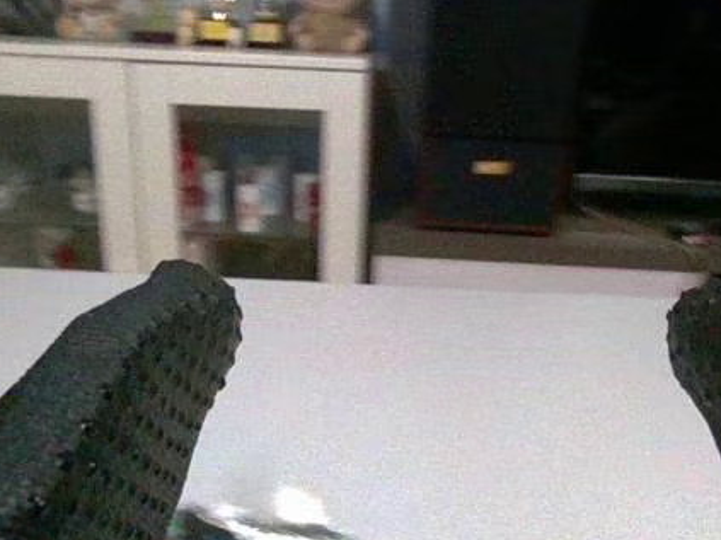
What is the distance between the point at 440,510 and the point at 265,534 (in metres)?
0.084

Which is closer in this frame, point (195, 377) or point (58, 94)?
point (195, 377)

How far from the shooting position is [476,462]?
0.373 metres

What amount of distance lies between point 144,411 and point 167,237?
1044 millimetres

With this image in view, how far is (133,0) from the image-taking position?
3.930ft

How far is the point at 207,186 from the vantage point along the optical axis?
109.9 cm

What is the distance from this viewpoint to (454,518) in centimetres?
33.3

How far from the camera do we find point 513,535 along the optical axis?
12.76 inches

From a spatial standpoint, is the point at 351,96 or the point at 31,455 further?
the point at 351,96

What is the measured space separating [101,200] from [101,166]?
0.058 m

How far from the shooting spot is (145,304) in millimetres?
87

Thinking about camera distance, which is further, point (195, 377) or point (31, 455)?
point (195, 377)

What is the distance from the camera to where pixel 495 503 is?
34.4 centimetres

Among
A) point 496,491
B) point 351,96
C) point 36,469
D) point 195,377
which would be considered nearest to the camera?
point 36,469

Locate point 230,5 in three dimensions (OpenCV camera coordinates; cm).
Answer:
(-22.4, -46.0, 119.5)

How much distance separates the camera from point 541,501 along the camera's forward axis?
1.131ft

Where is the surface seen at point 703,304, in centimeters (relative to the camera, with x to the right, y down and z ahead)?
(4.9, 0.5, 9.5)

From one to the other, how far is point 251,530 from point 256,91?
77.8cm

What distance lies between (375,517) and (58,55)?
35.76 inches

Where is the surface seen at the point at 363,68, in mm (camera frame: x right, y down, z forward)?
(5, -287, 974)

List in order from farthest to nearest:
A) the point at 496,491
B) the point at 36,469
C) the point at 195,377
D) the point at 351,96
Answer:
1. the point at 351,96
2. the point at 496,491
3. the point at 195,377
4. the point at 36,469

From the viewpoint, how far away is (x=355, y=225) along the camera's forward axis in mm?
1049

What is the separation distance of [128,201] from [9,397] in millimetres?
1054
